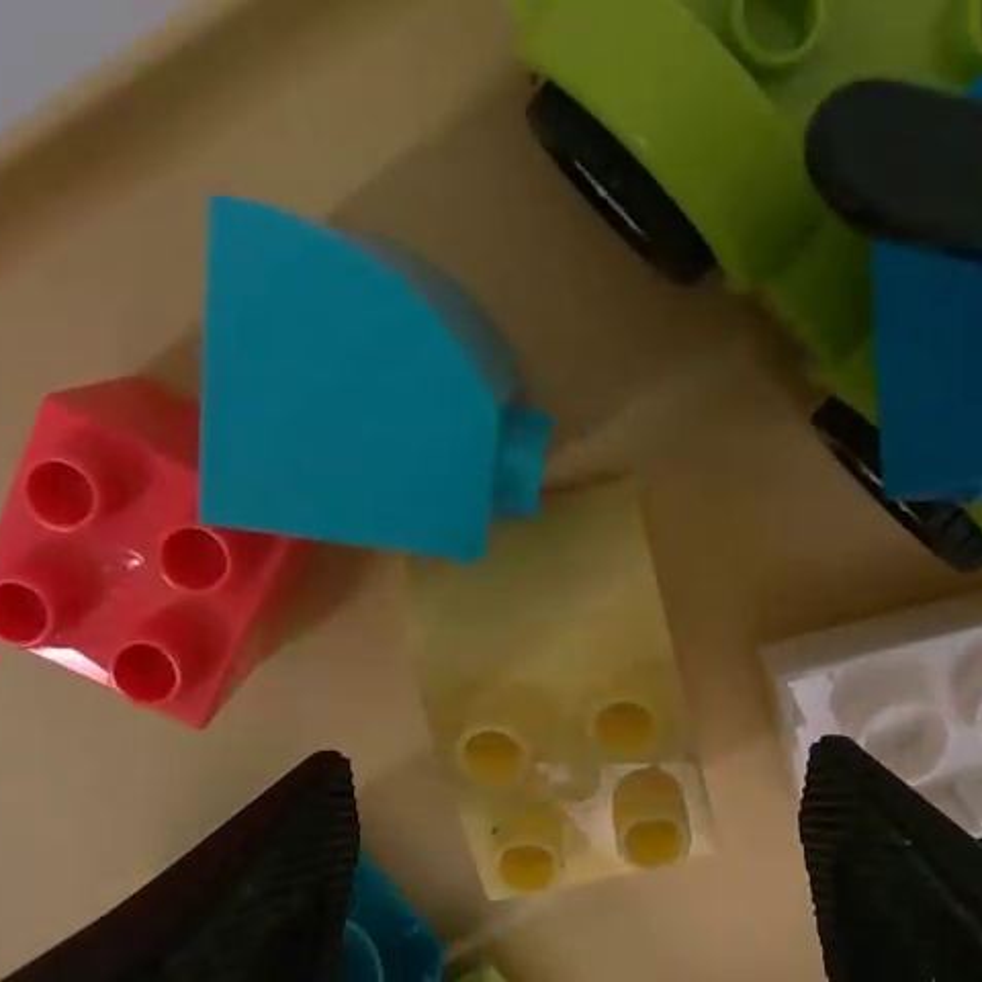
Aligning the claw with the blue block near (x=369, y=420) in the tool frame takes 21 millimetres to the left and 44 millimetres up.
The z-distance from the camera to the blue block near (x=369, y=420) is 81 millimetres.
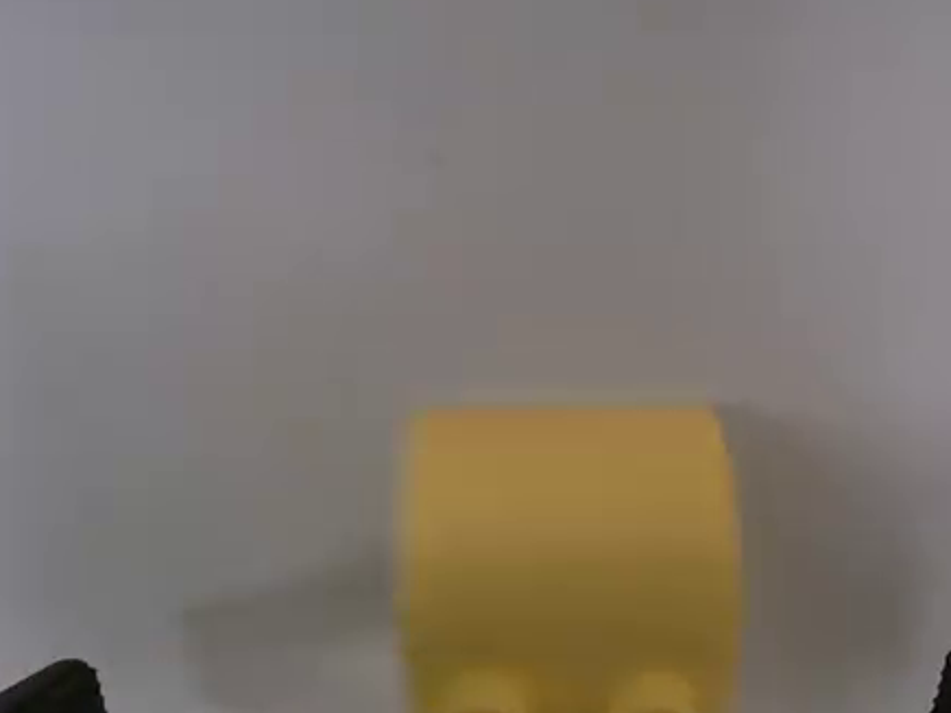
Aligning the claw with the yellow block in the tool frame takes 4 millimetres to the right and 22 millimetres up.
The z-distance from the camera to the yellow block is 76 millimetres.
